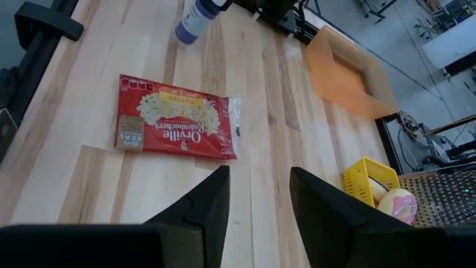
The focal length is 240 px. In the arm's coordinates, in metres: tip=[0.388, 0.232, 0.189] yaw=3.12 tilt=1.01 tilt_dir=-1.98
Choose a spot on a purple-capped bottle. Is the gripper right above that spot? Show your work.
Purple-capped bottle: pixel (187, 29)
Where the gripper would land: (151, 236)
Error right in the image ≈ -0.010 m (measured in the arm's xy plane; from this camera angle, the point appears right of the landing spot)
Error up in the image ≈ 0.290 m
Image right, in the arm's axes = (cos(yaw), sin(yaw)) = (cos(3.12), sin(3.12)) = (-1.000, 0.022)
Image up, in the arm's axes = (-sin(yaw), cos(yaw)) = (-0.022, -1.000)
Move = error right * image right + error up * image up = -0.010 * (-1.000, 0.022) + 0.290 * (-0.022, -1.000) = (0.004, -0.290) m
Goal = tip + move = (0.388, 0.232) + (0.004, -0.290) = (0.392, -0.058) m
Length of the move = sqrt(0.004^2 + (-0.290)^2) = 0.290 m
Lined up (within 0.02 m)? 0.290 >= 0.02, so no
